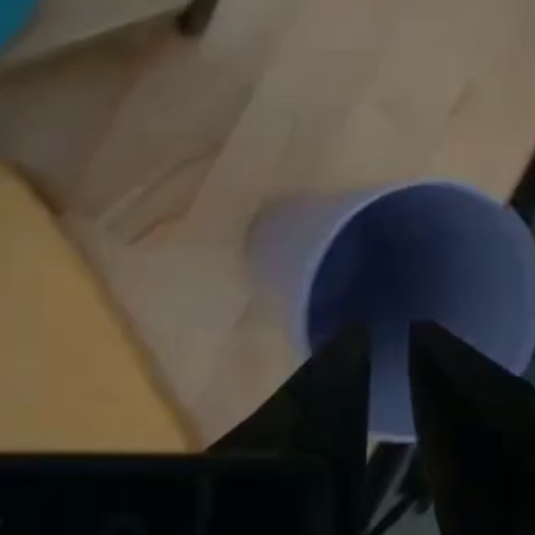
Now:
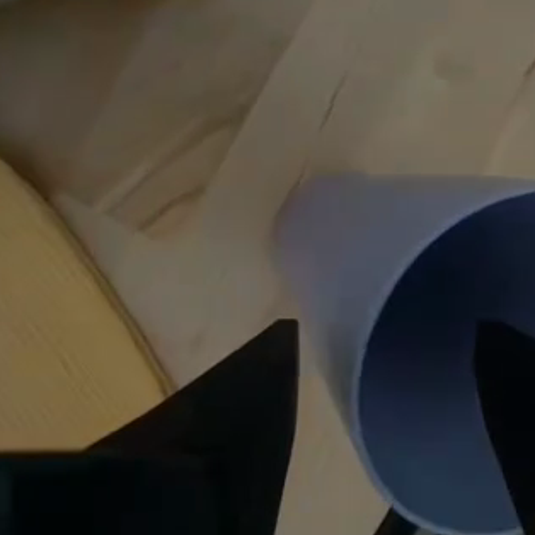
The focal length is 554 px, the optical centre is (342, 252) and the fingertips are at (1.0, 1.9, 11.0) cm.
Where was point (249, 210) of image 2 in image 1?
[225, 224]
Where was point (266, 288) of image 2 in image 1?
[240, 289]
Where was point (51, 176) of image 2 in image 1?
[61, 198]
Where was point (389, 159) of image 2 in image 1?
[341, 178]
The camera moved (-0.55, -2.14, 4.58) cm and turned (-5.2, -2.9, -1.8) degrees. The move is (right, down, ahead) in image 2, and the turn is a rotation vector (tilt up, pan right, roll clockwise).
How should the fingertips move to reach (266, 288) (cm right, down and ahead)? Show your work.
Same point in image 1: (240, 289)
Lens distortion: small
With the camera's turn undone = (240, 289) rotated by (5.2, 2.9, 1.8) degrees = (269, 236)
Parallax in y = 236 - 288 = -52 px
Pixels from centre = 236 - 252 = -16 px
Depth = (focal length * move down - pixels from centre * move ahead) / parallax = (554 * (-2.14) - (-16) * 4.58) / (-52) = (-1185.56 - (-73.28)) / (-52) = -1112.28 / (-52) = 21.4 cm
Right of the camera = (x - centre x) * depth / focal length = (266 - 342) * 21.4 / 554 = -2.9 cm
Down from the camera = (y - centre y) * depth / focal length = (288 - 252) * 21.4 / 554 = 1.4 cm
Offset = (right, down, depth) - fingertips = (-2.9, 1.4, 21.4) - (1.0, 1.9, 11.0) = (-3.9, -0.5, 10.4) cm
If I closed now, would that point be between the fingertips? no
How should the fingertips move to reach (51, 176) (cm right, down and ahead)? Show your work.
Same point in image 1: (61, 198)
Lens distortion: small
With the camera's turn undone = (61, 198) rotated by (5.2, 2.9, 1.8) degrees = (94, 140)
Parallax in x = 94 - 51 = 43 px
Pixels from centre = 94 - 342 = -248 px
Depth = (focal length * move right - pixels from centre * move ahead) / parallax = (554 * (-0.55) - (-248) * 4.58) / 43 = (-304.7 - (-1135.84)) / 43 = 831.14 / 43 = 19.3 cm
Right of the camera = (x - centre x) * depth / focal length = (51 - 342) * 19.3 / 554 = -10.1 cm
Down from the camera = (y - centre y) * depth / focal length = (176 - 252) * 19.3 / 554 = -2.6 cm
Offset = (right, down, depth) - fingertips = (-10.1, -2.6, 19.3) - (1.0, 1.9, 11.0) = (-11.1, -4.5, 8.3) cm
If I closed now, would that point be between the fingertips? no
